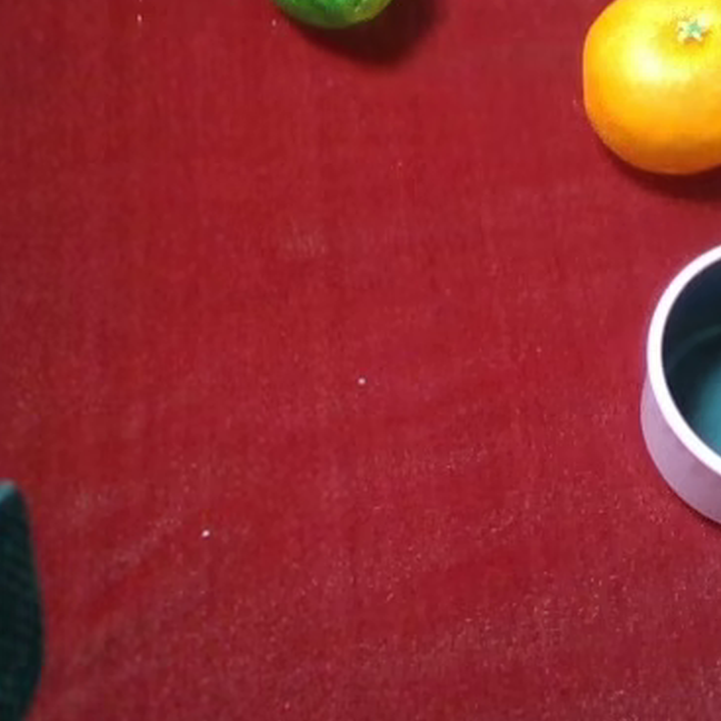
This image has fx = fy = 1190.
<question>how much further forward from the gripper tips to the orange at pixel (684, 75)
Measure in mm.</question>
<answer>~309 mm</answer>
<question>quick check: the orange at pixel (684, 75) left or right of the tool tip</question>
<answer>Right</answer>
